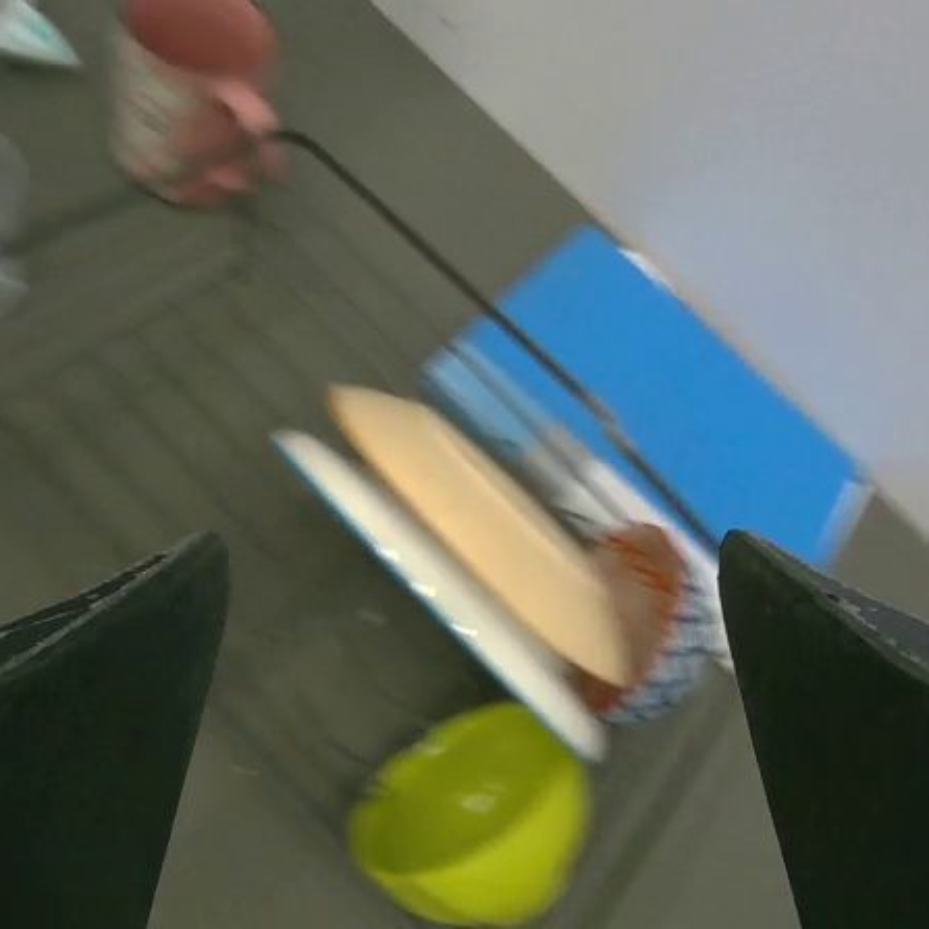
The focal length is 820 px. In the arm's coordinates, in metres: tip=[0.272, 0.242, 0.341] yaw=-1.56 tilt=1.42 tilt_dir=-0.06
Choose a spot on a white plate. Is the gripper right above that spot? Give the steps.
White plate: at (377, 518)
Going straight down, the gripper lands at: (209, 778)
Gap right in the picture ≈ 0.023 m
Gap up in the picture ≈ 0.070 m
Picture right, in the arm's axes = (cos(yaw), sin(yaw)) = (cos(-1.56), sin(-1.56)) = (0.011, -1.000)
Picture up, in the arm's axes = (-sin(yaw), cos(yaw)) = (1.000, 0.011)
Move = gap right · picture right + gap up · picture up = 0.023 · (0.011, -1.000) + 0.070 · (1.000, 0.011) = (0.070, -0.022) m
Target = tip + move = (0.272, 0.242) + (0.070, -0.022) = (0.342, 0.220) m
Length of the move = √(0.070² + (-0.022)²) = 0.073 m
Lined up (within 0.02 m)? 0.073 ≥ 0.02, so no
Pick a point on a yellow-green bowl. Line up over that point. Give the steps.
Yellow-green bowl: at (468, 830)
Going straight down, the gripper lands at: (209, 778)
Gap right in the picture ≈ 0.105 m
Gap up in the picture ≈ -0.026 m
Picture right, in the arm's axes = (cos(yaw), sin(yaw)) = (cos(-1.56), sin(-1.56)) = (0.011, -1.000)
Picture up, in the arm's axes = (-sin(yaw), cos(yaw)) = (1.000, 0.011)
Move = gap right · picture right + gap up · picture up = 0.105 · (0.011, -1.000) + (-0.026) · (1.000, 0.011) = (-0.025, -0.105) m
Target = tip + move = (0.272, 0.242) + (-0.025, -0.105) = (0.247, 0.137) m
Length of the move = √((-0.025)² + (-0.105)²) = 0.108 m
Lined up to begin with (within 0.02 m)? 0.108 ≥ 0.02, so no
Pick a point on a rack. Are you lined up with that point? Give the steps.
Rack: at (173, 335)
Going straight down, the gripper lands at: (209, 778)
Gap right in the picture ≈ -0.064 m
Gap up in the picture ≈ 0.254 m
Picture right, in the arm's axes = (cos(yaw), sin(yaw)) = (cos(-1.56), sin(-1.56)) = (0.011, -1.000)
Picture up, in the arm's axes = (-sin(yaw), cos(yaw)) = (1.000, 0.011)
Move = gap right · picture right + gap up · picture up = -0.064 · (0.011, -1.000) + 0.254 · (1.000, 0.011) = (0.253, 0.067) m
Target = tip + move = (0.272, 0.242) + (0.253, 0.067) = (0.525, 0.309) m
Length of the move = √(0.253² + 0.067²) = 0.262 m
Lined up (within 0.02 m)? 0.262 ≥ 0.02, so no
